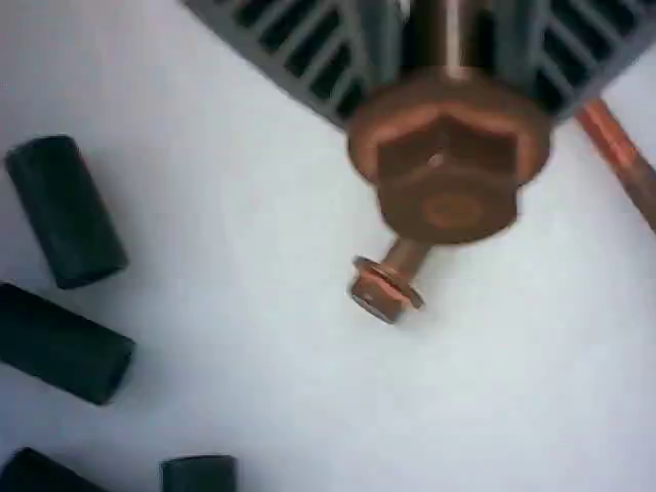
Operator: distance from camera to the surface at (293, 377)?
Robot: Approximately 0.28 m.
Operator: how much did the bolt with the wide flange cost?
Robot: can't tell from a photo
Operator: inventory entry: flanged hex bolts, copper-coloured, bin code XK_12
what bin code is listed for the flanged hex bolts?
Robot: the bin code listed is XK_12.
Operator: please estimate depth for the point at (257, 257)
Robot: I'd say 0.28 m.
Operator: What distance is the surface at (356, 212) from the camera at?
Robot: Looks like 0.27 m.
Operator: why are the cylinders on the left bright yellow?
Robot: they're not yellow, they're a very dark, almost black green.
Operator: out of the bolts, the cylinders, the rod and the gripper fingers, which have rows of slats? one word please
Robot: fingers
